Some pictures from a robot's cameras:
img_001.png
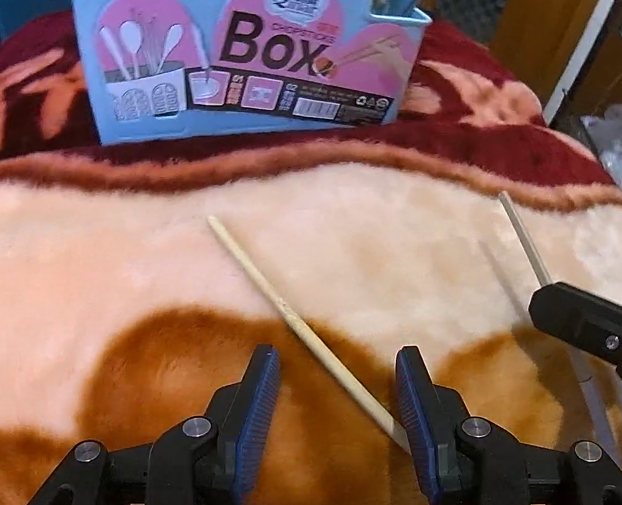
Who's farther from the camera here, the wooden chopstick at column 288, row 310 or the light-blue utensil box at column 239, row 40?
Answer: the light-blue utensil box
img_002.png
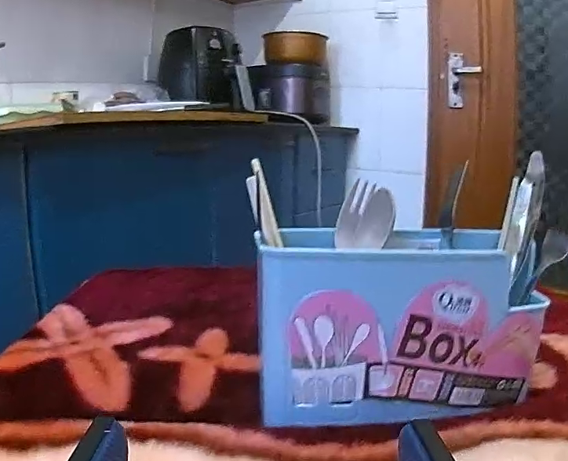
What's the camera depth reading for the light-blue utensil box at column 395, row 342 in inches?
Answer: about 10.4 inches
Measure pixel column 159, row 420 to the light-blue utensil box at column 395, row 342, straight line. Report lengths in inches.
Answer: about 5.9 inches
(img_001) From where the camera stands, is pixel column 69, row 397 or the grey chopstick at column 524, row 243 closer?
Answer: pixel column 69, row 397
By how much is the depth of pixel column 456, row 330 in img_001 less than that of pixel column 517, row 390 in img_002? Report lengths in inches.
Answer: 5.9 inches
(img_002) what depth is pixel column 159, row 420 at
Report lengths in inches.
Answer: about 10.7 inches
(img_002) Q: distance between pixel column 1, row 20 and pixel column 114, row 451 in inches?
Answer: about 51.7 inches
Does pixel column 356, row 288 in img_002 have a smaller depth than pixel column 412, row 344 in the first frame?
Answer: no
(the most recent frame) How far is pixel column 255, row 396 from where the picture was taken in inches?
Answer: about 12.0 inches
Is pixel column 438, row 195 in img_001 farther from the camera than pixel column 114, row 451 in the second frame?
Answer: yes
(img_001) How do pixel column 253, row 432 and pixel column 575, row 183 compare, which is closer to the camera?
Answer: pixel column 253, row 432
